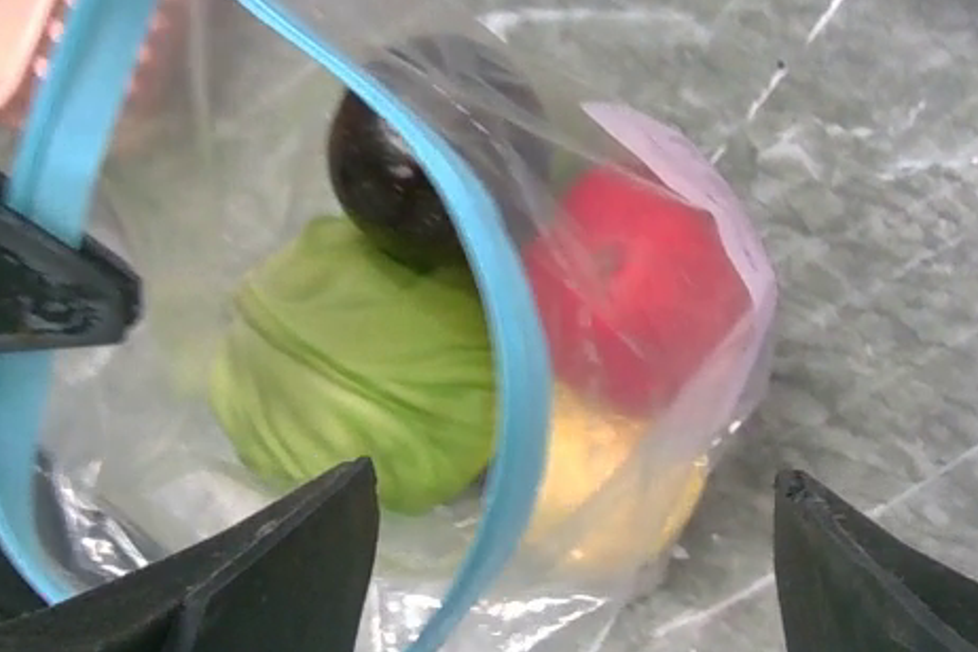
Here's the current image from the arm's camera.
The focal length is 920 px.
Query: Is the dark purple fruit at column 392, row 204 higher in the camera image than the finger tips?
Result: yes
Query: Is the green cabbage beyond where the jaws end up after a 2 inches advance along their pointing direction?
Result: yes
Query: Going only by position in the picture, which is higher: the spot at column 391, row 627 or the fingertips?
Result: the fingertips
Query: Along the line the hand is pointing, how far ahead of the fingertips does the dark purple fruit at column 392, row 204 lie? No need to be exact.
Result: 5 inches
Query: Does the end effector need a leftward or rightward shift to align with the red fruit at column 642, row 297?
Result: right
